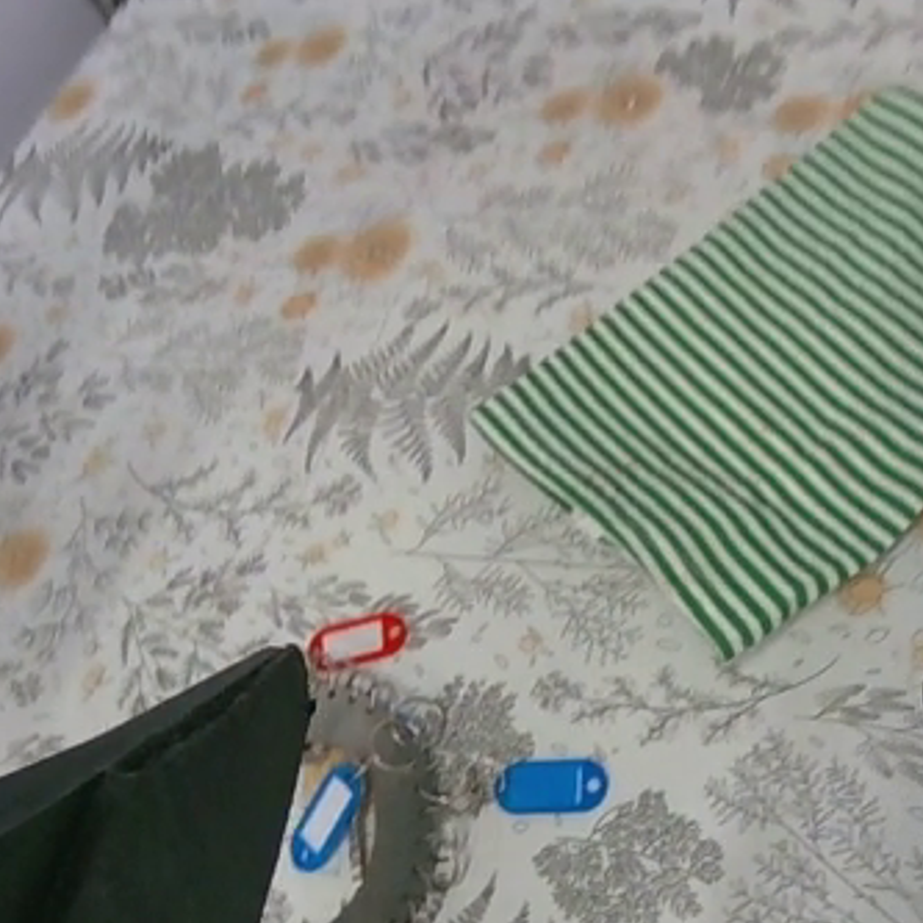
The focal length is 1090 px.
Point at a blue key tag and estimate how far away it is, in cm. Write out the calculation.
Location: (539, 783)
Edge pixels: (494, 787), (605, 787)
Size in pixels = 605 - 494 = 111 px
Real size ≈ 4.7 cm
Distance = focal length · real size / size in pixels = 1090 · 4.7 / 111 = 46.2 cm
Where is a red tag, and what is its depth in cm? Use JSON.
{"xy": [358, 641], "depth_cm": 50.6}
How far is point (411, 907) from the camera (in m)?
0.435
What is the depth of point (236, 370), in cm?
62.1
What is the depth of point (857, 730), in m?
0.423
